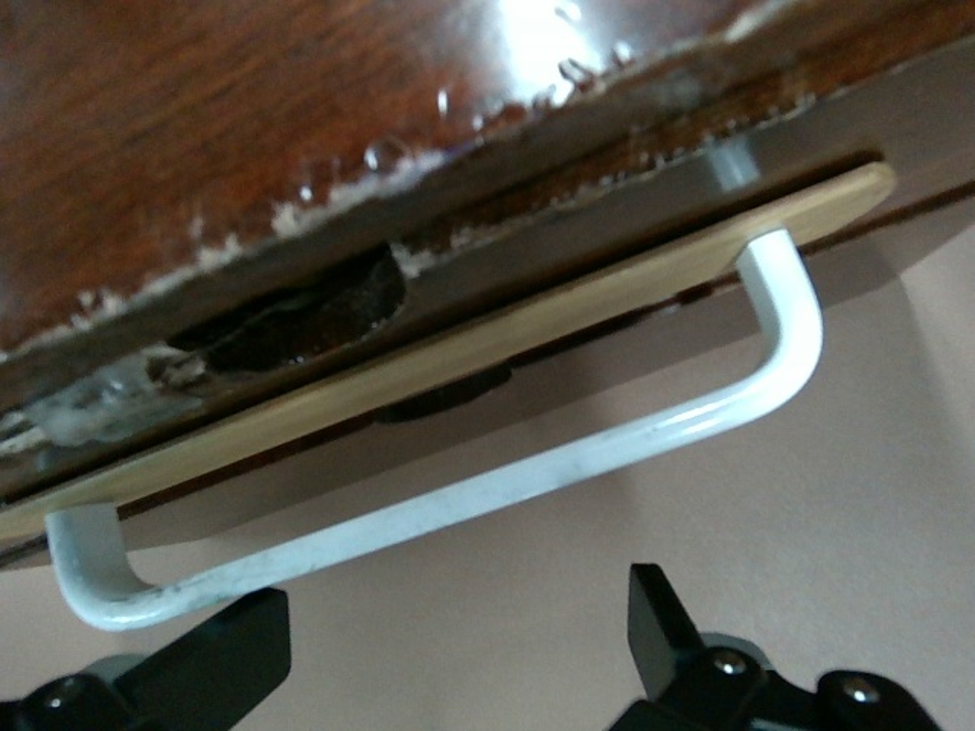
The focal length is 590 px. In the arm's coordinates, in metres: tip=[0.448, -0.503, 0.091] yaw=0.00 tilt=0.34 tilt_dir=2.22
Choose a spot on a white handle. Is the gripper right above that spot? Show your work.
White handle: pixel (102, 590)
Where the gripper would land: (518, 552)
Gap right in the image ≈ -0.064 m
Gap up in the image ≈ 0.010 m (measured parallel to the ground, though from here the point appears below the landing spot)
Image right, in the arm's axes = (cos(yaw), sin(yaw)) = (cos(0.00), sin(0.00)) = (1.000, 0.000)
Image up, in the arm's axes = (-sin(yaw), cos(yaw)) = (0.000, 1.000)
Move = gap right · image right + gap up · image up = -0.064 · (1.000, 0.000) + 0.010 · (0.000, 1.000) = (-0.064, 0.010) m
Target = tip + move = (0.448, -0.503) + (-0.064, 0.010) = (0.384, -0.493) m
Length of the move = √((-0.064)² + 0.010²) = 0.065 m
Lined up (within 0.02 m)? 0.065 ≥ 0.02, so no
